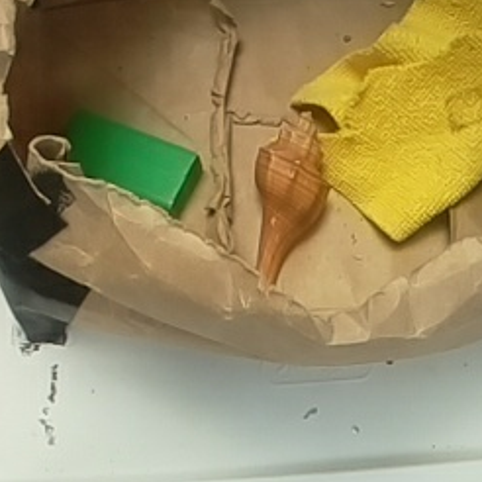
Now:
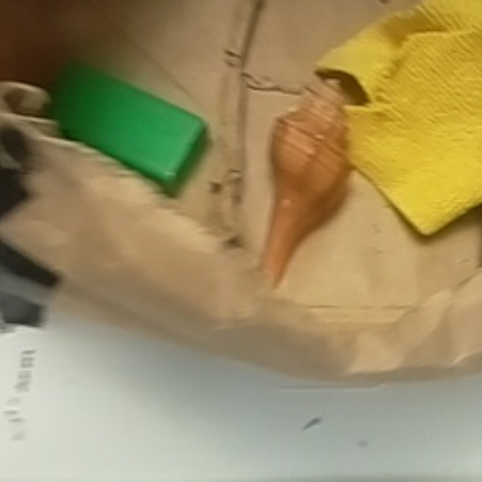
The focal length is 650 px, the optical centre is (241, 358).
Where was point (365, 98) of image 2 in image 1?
[336, 126]
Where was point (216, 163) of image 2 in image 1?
[210, 191]
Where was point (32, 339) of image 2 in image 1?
[57, 355]
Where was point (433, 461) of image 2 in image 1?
[419, 439]
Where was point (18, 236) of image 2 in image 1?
[51, 259]
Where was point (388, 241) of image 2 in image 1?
[366, 249]
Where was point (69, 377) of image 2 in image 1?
[92, 386]
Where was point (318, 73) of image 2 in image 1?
[293, 107]
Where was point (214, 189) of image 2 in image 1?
[210, 213]
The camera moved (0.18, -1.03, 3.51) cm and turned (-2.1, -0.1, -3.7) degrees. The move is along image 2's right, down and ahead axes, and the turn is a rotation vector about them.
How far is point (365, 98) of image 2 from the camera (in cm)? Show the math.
Same point in image 1: (336, 126)
Lens distortion: small
Without the rotation = (336, 126) rotated by (2.1, 0.1, 3.7) degrees = (354, 106)
Disparity in x = 354 - 365 = -11 px
Pixels from centre = 354 - 241 = 113 px
Depth = (focal length * move right - pixels from centre * move ahead) / disparity = (650 * 0.18 - 113 * 3.51) / (-11) = (117 - 396.63) / (-11) = -279.63 / (-11) = 25.4 cm
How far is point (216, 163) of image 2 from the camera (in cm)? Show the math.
Same point in image 1: (210, 191)
Lens distortion: small
Without the rotation = (210, 191) rotated by (2.1, 0.1, 3.7) degrees = (223, 164)
Disparity in x = 223 - 216 = 7 px, too small to triangulate
Depth by eye: about 26.3 cm
